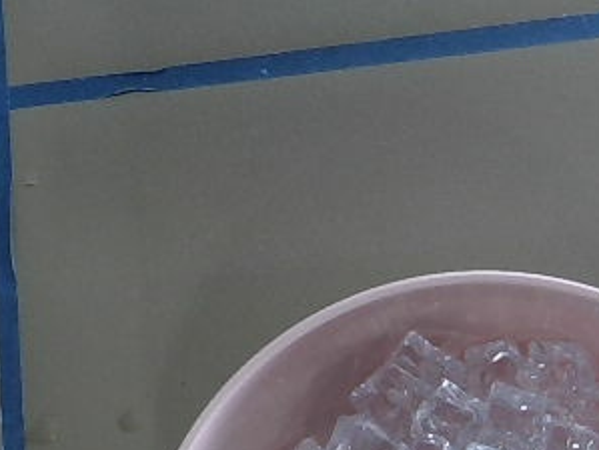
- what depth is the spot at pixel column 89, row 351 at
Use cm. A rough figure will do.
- around 38 cm
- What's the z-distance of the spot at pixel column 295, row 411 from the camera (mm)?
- around 320 mm
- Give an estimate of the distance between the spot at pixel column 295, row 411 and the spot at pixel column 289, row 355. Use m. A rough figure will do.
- around 0.05 m
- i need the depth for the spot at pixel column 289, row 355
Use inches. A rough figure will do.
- around 11 in
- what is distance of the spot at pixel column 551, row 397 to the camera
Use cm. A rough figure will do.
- around 31 cm
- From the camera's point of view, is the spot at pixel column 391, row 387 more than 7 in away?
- yes
